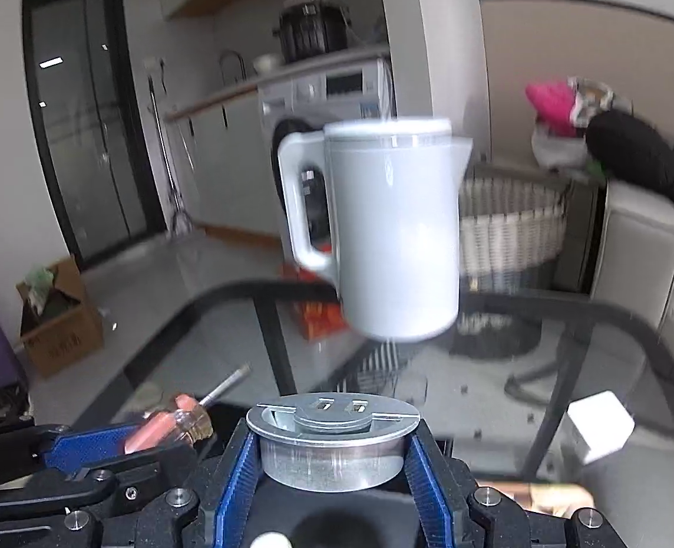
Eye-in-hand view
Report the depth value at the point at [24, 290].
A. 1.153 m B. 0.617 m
A
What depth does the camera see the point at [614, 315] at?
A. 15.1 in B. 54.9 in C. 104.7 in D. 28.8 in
A
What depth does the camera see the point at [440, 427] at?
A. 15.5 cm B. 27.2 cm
B
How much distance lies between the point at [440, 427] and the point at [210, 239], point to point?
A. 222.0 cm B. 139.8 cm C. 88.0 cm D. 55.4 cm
A
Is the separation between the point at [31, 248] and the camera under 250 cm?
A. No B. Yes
B
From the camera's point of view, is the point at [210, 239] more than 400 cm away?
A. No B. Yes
A
